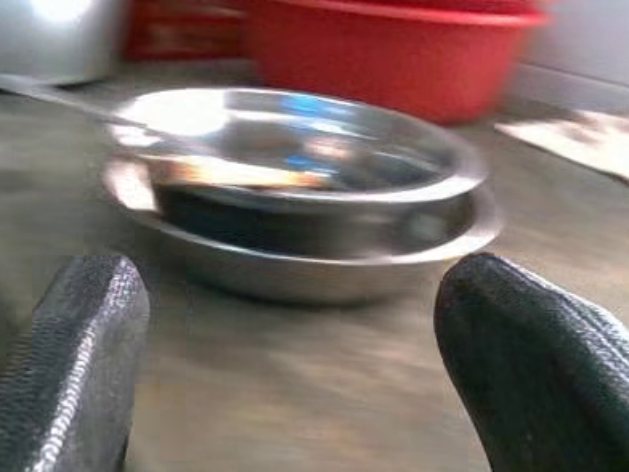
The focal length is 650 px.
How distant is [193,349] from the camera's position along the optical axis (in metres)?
0.217

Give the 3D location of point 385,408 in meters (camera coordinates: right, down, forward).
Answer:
(0.022, 0.053, 0.207)

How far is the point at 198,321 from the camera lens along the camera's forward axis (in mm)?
232

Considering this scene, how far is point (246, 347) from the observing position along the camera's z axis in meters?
0.223

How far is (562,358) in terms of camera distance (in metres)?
0.074

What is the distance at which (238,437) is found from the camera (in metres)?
0.184

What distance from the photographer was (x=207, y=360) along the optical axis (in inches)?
8.40

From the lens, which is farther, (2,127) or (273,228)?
(2,127)

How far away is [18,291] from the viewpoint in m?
0.233

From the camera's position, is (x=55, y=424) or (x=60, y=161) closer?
(x=55, y=424)

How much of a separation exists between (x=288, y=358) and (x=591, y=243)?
209 millimetres

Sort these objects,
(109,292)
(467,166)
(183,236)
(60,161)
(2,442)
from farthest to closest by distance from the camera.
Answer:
(60,161), (467,166), (183,236), (109,292), (2,442)

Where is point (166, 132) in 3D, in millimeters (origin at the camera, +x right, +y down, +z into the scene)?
(-70, -49, 302)

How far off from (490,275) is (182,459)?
0.371ft

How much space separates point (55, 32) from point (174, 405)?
1.236 feet

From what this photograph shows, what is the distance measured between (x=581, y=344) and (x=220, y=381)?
0.485 ft

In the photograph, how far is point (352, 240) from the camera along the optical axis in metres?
0.233

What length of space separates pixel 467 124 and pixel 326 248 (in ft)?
1.212

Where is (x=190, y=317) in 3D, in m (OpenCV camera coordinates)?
(-0.045, 0.029, 0.234)

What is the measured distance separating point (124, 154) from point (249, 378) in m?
0.117

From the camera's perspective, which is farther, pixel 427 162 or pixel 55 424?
pixel 427 162

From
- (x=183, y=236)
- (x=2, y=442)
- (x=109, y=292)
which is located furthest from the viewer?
(x=183, y=236)

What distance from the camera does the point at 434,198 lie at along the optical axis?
23.9 centimetres
